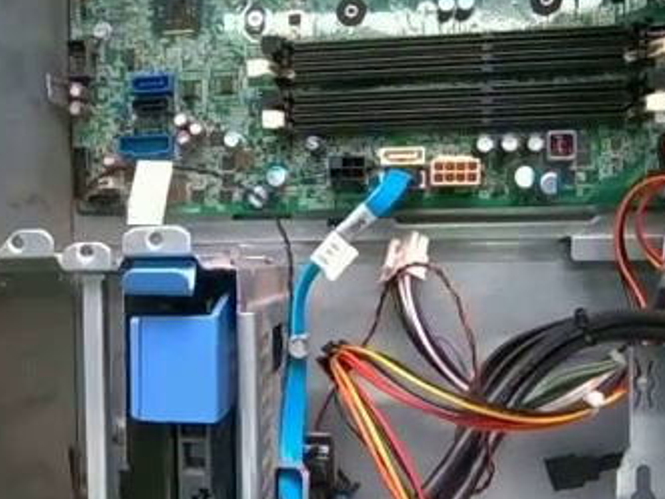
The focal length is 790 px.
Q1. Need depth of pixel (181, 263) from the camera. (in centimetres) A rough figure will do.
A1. The z-distance from the camera to pixel (181, 263) is 19 cm.

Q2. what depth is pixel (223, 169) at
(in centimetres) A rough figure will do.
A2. The z-distance from the camera to pixel (223, 169) is 33 cm.

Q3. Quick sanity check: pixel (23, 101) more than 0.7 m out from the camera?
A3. no

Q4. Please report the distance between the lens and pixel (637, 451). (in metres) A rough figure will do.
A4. Pixel (637, 451) lies at roughly 0.28 m from the camera.

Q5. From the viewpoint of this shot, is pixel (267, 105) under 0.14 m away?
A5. no

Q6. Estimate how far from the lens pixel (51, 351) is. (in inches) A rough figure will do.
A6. In this image, the depth of pixel (51, 351) is roughly 12 in.

